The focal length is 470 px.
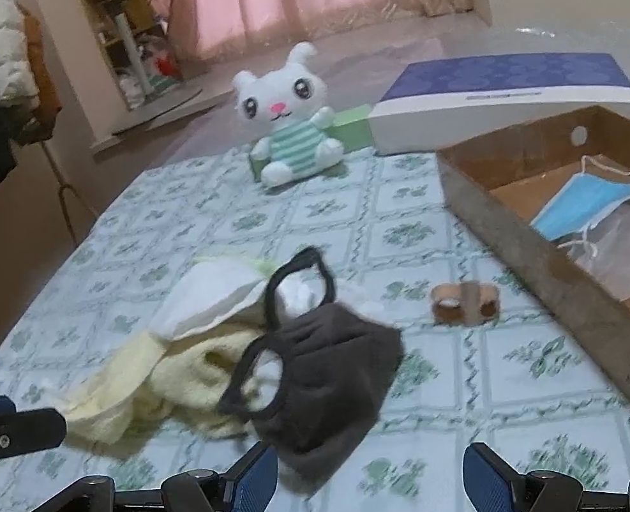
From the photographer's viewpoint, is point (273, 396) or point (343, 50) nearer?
point (273, 396)

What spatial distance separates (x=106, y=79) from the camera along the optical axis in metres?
1.76

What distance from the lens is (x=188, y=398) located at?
31.1 cm

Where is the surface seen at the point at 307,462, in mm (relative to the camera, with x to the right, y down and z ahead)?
(-6, 120, 263)

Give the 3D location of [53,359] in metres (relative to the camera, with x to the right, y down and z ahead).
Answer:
(-0.307, 0.106, 0.487)

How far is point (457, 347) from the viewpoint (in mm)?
325

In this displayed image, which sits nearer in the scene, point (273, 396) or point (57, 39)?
point (273, 396)

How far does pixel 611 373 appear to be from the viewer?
0.25 m

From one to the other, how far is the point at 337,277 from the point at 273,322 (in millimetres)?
121

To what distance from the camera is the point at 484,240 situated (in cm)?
40.7

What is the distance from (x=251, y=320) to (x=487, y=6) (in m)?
1.34

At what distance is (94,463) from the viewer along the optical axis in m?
0.34

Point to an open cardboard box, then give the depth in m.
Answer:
[615, 304], 0.227 m

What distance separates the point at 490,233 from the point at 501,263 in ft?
0.09

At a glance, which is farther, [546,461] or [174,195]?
[174,195]

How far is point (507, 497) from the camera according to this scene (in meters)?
0.09

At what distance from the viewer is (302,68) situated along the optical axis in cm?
61.5

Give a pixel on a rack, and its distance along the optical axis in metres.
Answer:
(62, 189), 1.591 metres

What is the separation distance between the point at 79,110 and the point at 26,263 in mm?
609

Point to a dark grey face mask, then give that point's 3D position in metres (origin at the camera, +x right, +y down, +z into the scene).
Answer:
[326, 376], at (0.006, 0.068, 0.266)

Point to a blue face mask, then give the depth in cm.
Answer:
(581, 203), 40.6 cm
